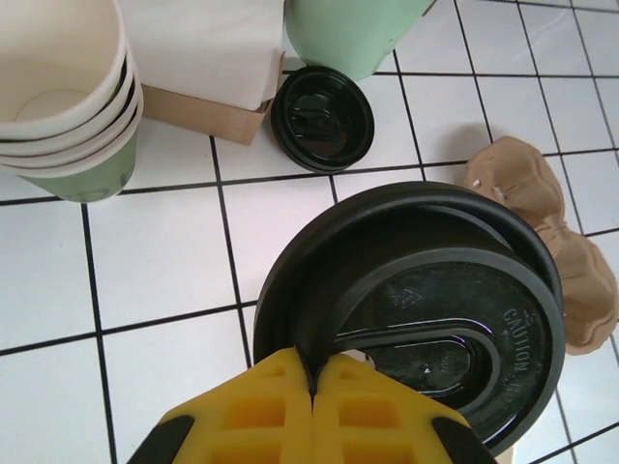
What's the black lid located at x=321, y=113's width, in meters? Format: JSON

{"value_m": 0.087}

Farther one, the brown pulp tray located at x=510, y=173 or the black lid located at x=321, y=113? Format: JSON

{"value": "brown pulp tray"}

